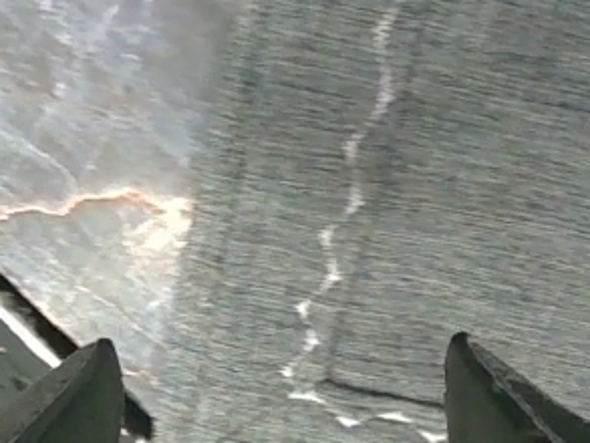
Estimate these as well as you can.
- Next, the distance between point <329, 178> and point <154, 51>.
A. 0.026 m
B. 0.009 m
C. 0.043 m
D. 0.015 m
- C
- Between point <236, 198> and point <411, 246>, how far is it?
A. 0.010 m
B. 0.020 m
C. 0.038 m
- C
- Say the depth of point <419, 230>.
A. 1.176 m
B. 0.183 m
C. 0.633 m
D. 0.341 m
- B
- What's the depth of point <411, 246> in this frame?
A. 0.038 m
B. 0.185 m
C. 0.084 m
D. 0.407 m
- B
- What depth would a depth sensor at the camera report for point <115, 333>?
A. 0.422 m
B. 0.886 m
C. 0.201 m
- C
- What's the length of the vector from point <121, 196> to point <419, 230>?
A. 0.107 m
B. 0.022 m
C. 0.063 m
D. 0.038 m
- C
